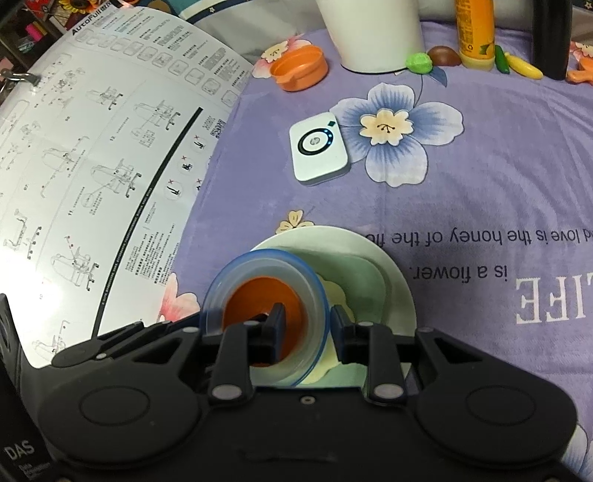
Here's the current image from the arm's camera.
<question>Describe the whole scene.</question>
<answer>A black gripper reaches over a purple floral cloth, with its fingers at a clear, blue-rimmed bowl that has something orange inside. The bowl sits on a pile of pale plates, and a small white device with a dark ring lies further back. A printed instruction sheet is on the left, and a white container, an orange cup and some toy-like food items are along the far side.</answer>
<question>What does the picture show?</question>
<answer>A black gripper is at a blue-rimmed bowl on stacked plates, on a purple cloth printed with flowers and words.</answer>
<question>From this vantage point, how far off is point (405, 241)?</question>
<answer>Approx. 9.2 in</answer>
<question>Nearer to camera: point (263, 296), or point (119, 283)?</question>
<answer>Point (263, 296)</answer>
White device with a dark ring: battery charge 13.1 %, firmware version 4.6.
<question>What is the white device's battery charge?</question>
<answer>The white device's battery charge is 13.1 %.</answer>
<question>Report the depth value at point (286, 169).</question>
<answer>Approx. 12.8 in</answer>
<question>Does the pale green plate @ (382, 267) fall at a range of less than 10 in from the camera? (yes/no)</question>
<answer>Yes</answer>
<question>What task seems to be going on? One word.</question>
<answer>Stacking</answer>
